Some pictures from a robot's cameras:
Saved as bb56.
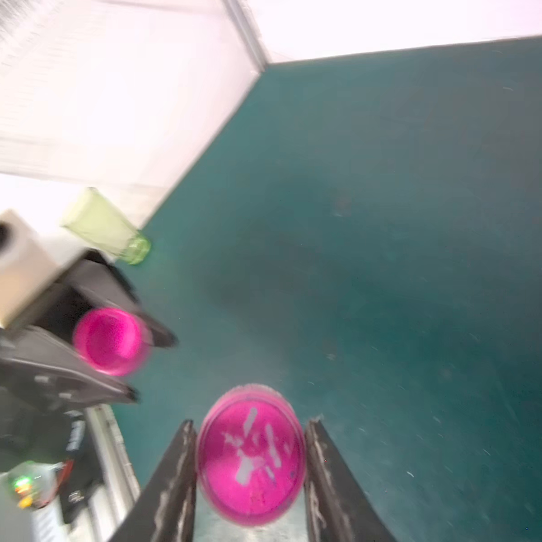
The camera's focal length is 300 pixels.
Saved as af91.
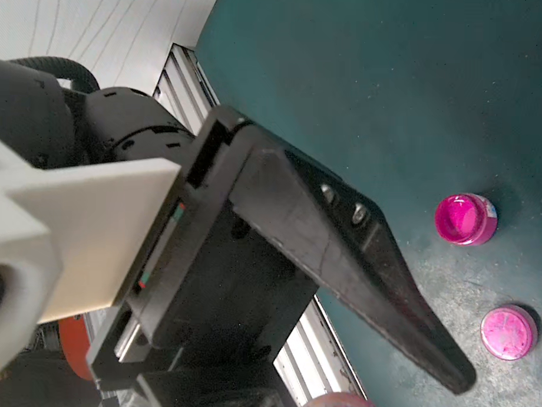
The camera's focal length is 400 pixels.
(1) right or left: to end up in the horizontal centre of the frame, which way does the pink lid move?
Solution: left
